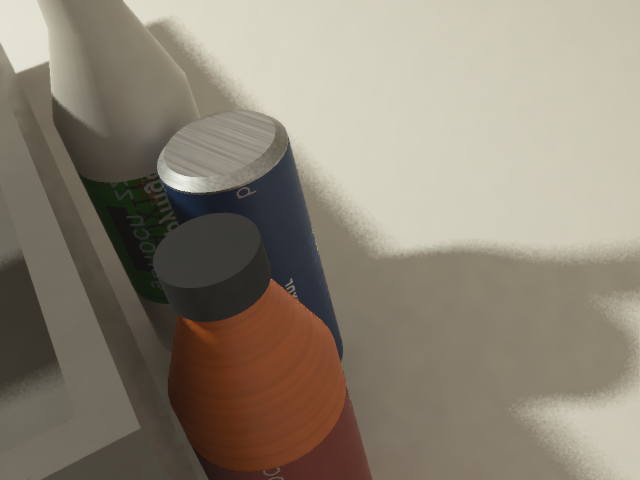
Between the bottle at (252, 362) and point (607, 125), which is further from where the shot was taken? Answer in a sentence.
Of the pair point (607, 125) and the bottle at (252, 362), the one farther out is point (607, 125).
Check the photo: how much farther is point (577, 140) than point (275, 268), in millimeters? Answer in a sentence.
Compared with point (275, 268), point (577, 140) is farther from the lens by 163 mm.
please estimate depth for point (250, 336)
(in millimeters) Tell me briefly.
The distance between the lens and point (250, 336) is 221 mm.
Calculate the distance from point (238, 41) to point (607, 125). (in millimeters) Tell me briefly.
Straight-line distance, point (238, 41) to point (607, 125): 321 mm.
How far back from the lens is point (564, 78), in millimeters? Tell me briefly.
Point (564, 78) is at a depth of 542 mm.
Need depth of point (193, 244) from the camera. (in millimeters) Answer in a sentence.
The distance between the camera and point (193, 244) comes out to 220 mm.
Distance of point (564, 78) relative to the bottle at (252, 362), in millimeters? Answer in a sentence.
The vector from the bottle at (252, 362) to point (564, 78) has a length of 394 mm.
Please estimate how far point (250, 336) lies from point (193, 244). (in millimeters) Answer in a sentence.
A string stretched from point (250, 336) to point (193, 244) would measure 30 mm.
